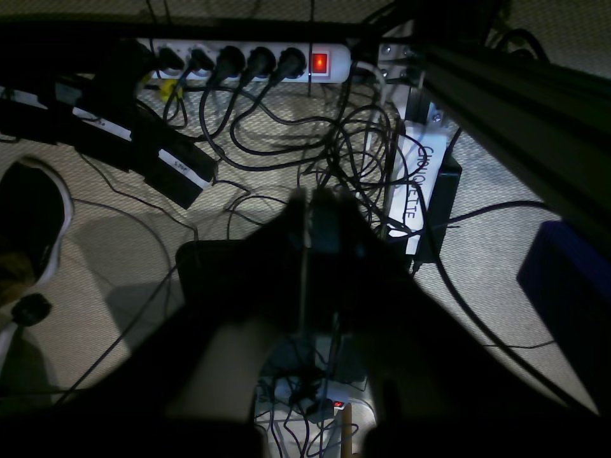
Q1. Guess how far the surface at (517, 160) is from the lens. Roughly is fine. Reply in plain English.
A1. The camera is separated from the surface at (517, 160) by 0.24 m.

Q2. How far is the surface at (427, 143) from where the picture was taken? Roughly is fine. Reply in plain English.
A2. From where the picture was taken, the surface at (427, 143) is about 0.56 m away.

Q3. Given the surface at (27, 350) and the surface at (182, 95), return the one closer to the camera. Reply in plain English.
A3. Looking at the surface at (27, 350) and the surface at (182, 95), what sits nearer the lens is the surface at (182, 95).

